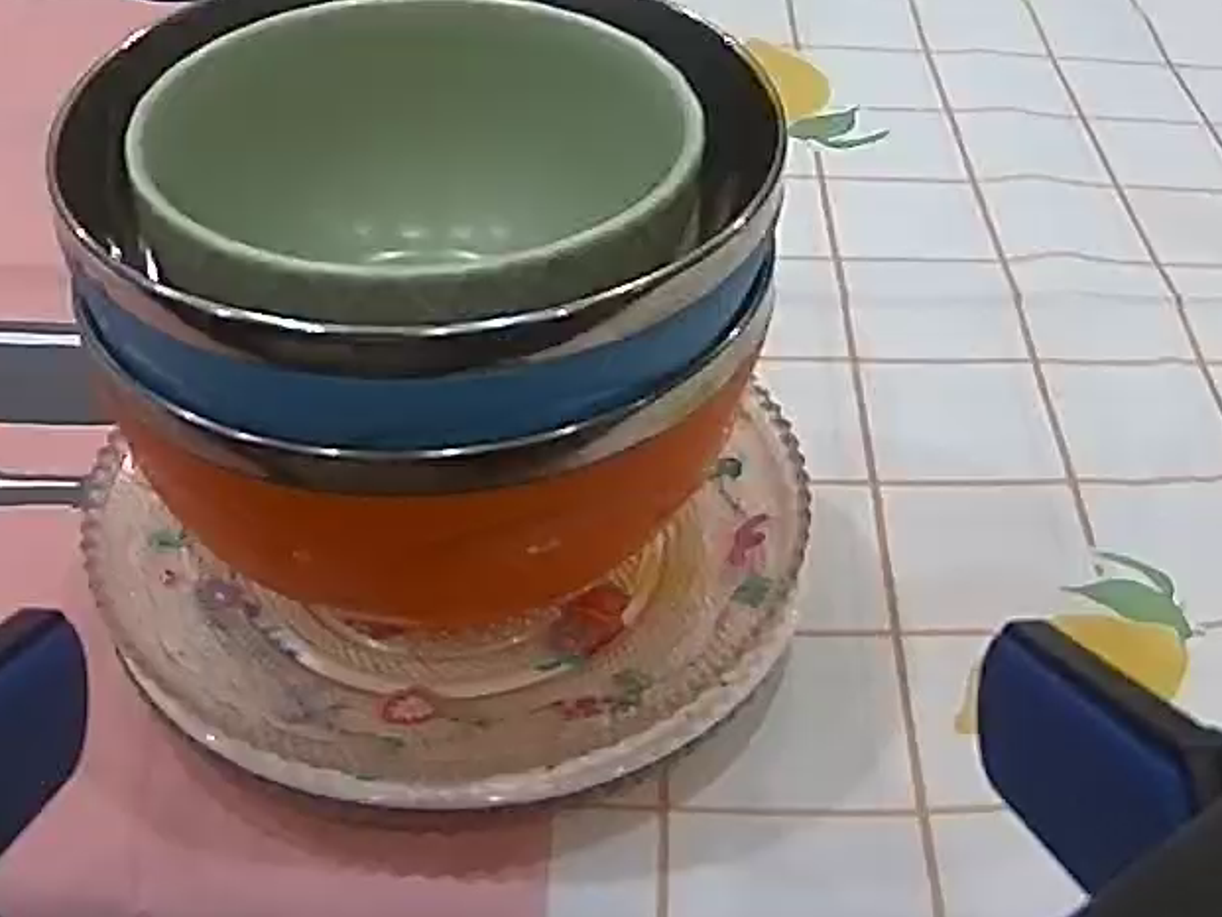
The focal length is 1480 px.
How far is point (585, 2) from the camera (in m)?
0.276
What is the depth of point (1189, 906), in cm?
6.9
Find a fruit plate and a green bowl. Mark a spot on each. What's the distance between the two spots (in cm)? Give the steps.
Fruit plate: at (587, 691), depth ~ 26.7 cm
Green bowl: at (380, 158), depth ~ 25.9 cm
Difference in the image plane ~ 10.4 cm
Depth difference = 26.7 - 25.9 = 0.8 cm
Distance = sqrt(difference in the image plane**2 + depth difference**2) = sqrt(10.4**2 + 0.8**2) = 10.4 cm
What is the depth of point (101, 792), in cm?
26.5
